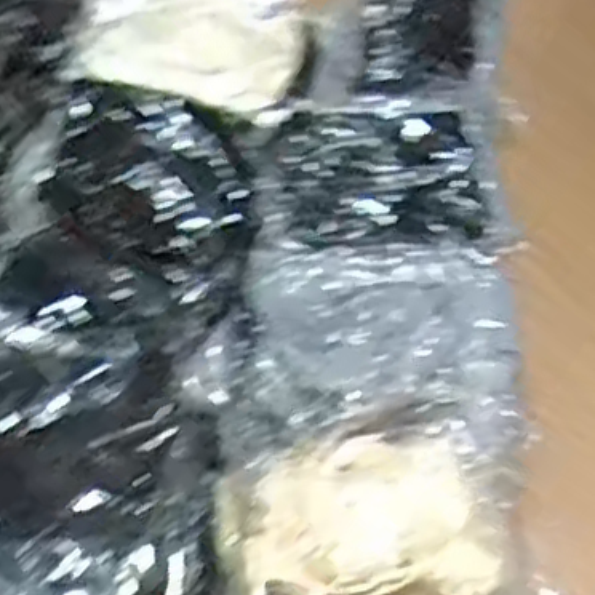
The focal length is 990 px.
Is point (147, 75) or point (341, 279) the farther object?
point (147, 75)

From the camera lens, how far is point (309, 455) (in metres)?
0.814

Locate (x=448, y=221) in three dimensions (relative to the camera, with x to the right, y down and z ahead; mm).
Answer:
(147, -74, 956)

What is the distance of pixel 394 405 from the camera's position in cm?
80.3

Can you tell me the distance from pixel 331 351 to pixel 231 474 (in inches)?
6.02

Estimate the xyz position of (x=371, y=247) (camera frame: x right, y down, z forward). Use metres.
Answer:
(0.069, -0.047, 0.917)

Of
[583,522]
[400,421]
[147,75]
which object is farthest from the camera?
[147,75]

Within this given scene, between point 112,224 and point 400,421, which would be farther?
point 112,224

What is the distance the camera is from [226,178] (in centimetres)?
102.7

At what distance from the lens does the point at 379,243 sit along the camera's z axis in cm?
92.1

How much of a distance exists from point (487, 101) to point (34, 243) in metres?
0.541

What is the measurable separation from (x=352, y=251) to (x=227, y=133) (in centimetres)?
23.2

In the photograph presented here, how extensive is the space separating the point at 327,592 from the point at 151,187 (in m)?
0.458

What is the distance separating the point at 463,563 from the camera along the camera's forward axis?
29.16 inches

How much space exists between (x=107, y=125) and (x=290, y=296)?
30.5cm

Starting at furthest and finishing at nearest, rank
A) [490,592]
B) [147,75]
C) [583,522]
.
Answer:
[147,75] → [583,522] → [490,592]

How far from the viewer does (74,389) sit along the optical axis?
2.514 feet

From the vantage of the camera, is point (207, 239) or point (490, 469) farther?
point (207, 239)

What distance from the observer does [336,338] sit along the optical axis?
85.9 centimetres

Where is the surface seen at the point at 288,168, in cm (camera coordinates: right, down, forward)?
(-0.9, -13.3, 100.9)

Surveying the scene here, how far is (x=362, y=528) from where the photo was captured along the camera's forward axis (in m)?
0.735

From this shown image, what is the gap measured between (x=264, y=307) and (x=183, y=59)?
373 millimetres

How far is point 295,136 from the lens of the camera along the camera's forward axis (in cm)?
103.2
